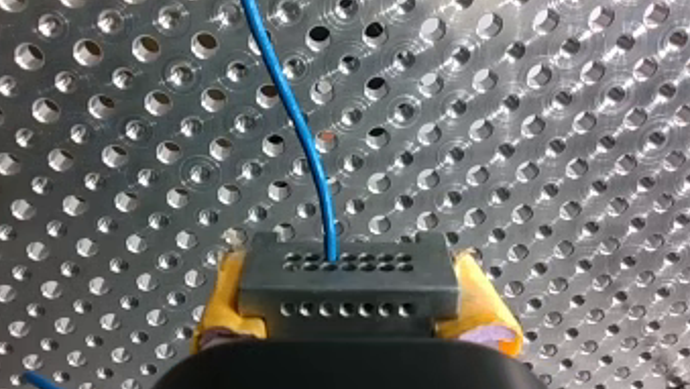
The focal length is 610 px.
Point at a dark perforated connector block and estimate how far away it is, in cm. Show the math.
Pixel: (381, 292)
Edge pixels: (241, 286), (456, 286)
Span in pixels = 456 - 241 = 215 px
Real span: about 3.9 cm
Distance from the camera = focal length * real span / span in pixels = 610 * 3.9 / 215 = 11.1 cm
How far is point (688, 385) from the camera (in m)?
0.317
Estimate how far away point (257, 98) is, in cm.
22.6
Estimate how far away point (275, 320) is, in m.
0.113
